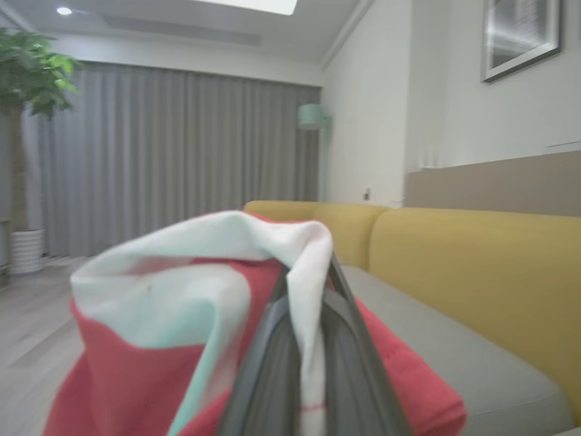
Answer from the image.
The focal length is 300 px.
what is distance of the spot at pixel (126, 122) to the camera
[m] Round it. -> 3.30 meters.
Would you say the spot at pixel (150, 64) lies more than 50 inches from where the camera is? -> Yes.
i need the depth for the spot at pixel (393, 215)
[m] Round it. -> 1.44 meters.
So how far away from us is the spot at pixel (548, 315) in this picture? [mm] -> 628 millimeters.
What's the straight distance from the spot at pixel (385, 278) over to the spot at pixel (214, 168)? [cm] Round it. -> 262 centimeters.
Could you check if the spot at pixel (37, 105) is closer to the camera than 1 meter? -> No.
